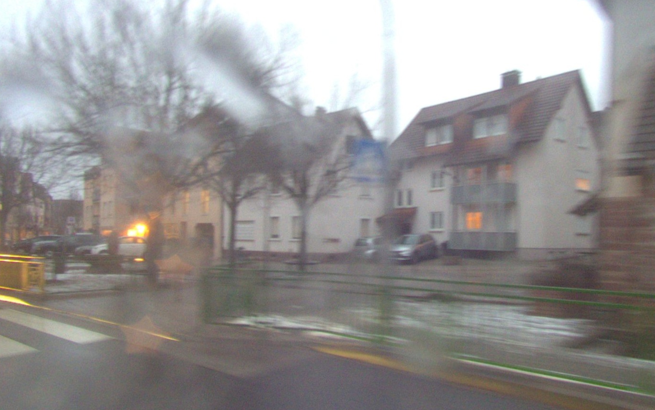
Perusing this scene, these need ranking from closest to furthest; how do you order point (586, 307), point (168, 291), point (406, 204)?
1. point (586, 307)
2. point (168, 291)
3. point (406, 204)

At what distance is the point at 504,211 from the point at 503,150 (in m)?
3.49

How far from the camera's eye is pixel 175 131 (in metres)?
13.7

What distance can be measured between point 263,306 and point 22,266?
25.1ft

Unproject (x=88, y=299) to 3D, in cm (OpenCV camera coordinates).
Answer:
(-545, 211, 1104)

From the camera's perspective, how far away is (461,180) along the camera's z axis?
30.2 m

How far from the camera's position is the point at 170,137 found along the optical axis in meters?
13.9

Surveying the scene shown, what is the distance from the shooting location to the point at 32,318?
349 inches

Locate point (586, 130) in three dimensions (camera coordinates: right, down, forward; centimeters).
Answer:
(1686, -471, 3061)

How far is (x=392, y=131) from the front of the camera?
27.3 feet

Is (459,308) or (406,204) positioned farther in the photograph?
(406,204)

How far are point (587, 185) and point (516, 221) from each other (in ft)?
24.7

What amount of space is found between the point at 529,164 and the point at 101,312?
24290 millimetres

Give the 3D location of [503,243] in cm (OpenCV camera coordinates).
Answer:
(991, 212, 2626)

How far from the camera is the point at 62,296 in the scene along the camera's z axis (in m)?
11.6

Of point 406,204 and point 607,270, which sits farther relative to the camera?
point 406,204

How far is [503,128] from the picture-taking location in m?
28.2

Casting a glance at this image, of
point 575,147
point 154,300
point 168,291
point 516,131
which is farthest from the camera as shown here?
point 575,147

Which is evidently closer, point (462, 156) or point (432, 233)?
point (462, 156)

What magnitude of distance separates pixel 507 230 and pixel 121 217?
3813 cm

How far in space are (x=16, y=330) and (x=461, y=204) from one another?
26.2 meters

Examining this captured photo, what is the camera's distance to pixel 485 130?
96.5 feet

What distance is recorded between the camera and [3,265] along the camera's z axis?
12.9 meters
